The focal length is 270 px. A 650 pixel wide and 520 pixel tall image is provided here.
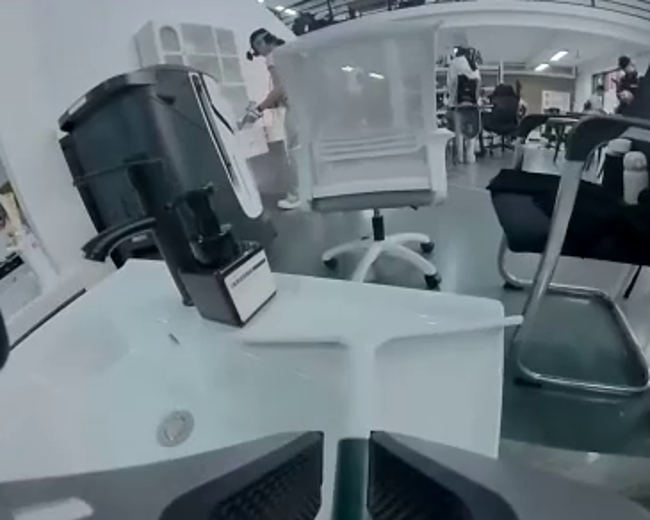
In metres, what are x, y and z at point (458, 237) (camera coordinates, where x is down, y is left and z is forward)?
(-0.131, -0.700, 1.321)

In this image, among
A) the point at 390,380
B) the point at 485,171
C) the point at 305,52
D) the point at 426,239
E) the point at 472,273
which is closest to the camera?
the point at 390,380

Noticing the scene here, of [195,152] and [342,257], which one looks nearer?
[195,152]

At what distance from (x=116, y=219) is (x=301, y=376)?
1.23 m

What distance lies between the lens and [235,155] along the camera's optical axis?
4.195 feet

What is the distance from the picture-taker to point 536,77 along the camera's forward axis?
3.79 metres

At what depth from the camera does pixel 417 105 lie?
71.6cm

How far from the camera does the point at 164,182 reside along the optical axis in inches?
10.61

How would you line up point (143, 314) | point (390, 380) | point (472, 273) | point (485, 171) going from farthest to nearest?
point (485, 171) → point (472, 273) → point (143, 314) → point (390, 380)

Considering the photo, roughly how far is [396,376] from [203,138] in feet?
4.01

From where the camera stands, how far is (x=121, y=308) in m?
0.36

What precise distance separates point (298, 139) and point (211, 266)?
729 mm

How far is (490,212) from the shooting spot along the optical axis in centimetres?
157.7

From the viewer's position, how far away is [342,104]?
748 mm

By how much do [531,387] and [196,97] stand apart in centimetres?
155.1

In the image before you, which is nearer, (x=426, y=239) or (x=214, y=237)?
(x=214, y=237)

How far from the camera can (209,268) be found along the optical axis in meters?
0.24

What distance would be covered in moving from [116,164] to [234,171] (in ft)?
1.69

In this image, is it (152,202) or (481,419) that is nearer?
(481,419)

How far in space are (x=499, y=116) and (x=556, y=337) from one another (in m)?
4.01

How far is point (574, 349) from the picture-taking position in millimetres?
571

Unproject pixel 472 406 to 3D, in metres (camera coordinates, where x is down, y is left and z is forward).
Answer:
(0.093, -0.095, 0.140)

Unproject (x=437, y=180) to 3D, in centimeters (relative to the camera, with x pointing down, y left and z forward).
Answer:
(-24.7, -33.4, 76.6)
